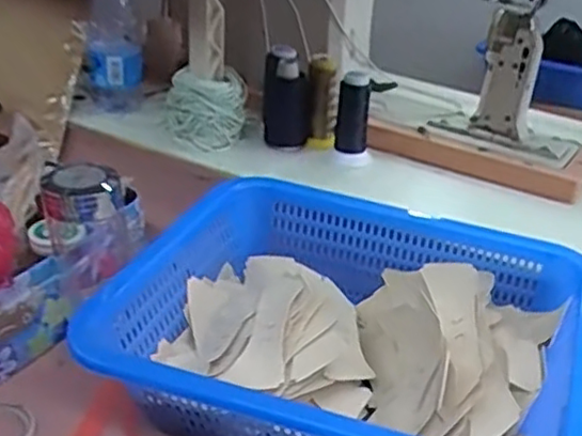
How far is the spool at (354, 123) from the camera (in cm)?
93.8
